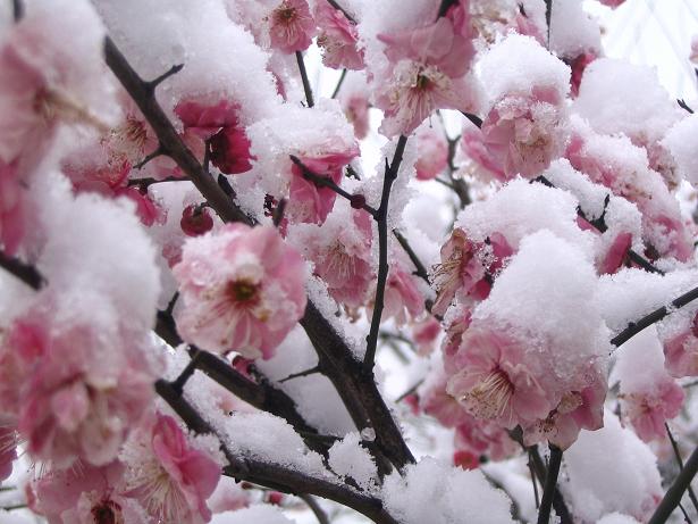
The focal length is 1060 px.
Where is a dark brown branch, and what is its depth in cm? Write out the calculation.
Location: (312, 318)
Endpoints: (104, 42), (408, 462)
Apparent size = √((408 − 104)² + (462 − 42)²) = 518 px
Real size ≈ 12.7 cm
Depth = focal length × real size ÷ apparent size = 1060 × 12.7 ÷ 518 = 26.0 cm
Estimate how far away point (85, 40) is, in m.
0.17
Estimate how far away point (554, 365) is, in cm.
21.5
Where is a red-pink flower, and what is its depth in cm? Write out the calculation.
Location: (240, 290)
Endpoints: (190, 341), (285, 243)
Apparent size = √((285 − 190)² + (341 − 243)²) = 136 px
Real size ≈ 2.4 cm
Depth = focal length × real size ÷ apparent size = 1060 × 2.4 ÷ 136 = 18.7 cm
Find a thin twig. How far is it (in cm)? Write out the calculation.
Location: (384, 251)
Endpoints: (368, 369), (402, 135)
Apparent size = √((402 − 368)² + (369 − 135)²) = 236 px
Real size ≈ 5.4 cm
Depth = focal length × real size ÷ apparent size = 1060 × 5.4 ÷ 236 = 24.3 cm
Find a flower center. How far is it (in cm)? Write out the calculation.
Location: (489, 396)
Endpoints: (471, 413), (507, 379)
Apparent size = √((507 − 471)² + (413 − 379)²) = 50 px
Real size ≈ 1.0 cm
Depth = focal length × real size ÷ apparent size = 1060 × 1.0 ÷ 50 = 21.2 cm
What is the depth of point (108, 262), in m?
0.18
